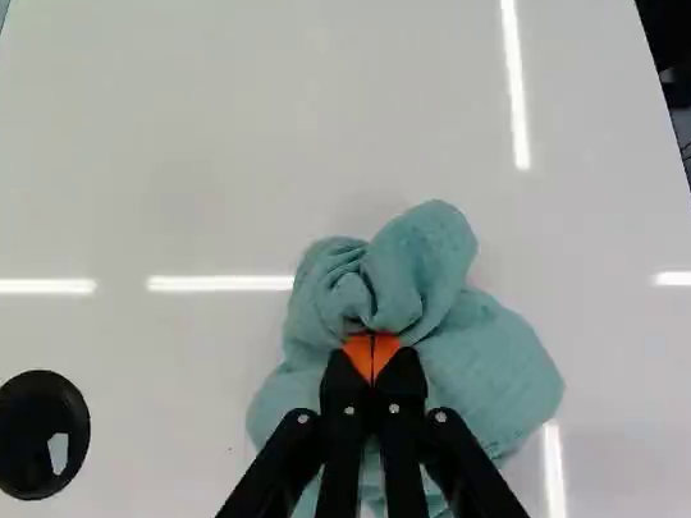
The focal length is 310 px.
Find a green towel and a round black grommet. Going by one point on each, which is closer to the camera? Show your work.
Green towel: pixel (348, 271), depth ≈ 17.7 cm
Round black grommet: pixel (35, 431), depth ≈ 19.8 cm
Depths: 17.7 < 19.8
Closer to the camera: green towel
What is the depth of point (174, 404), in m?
0.205
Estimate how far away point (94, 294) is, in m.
0.217
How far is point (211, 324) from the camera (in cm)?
21.6
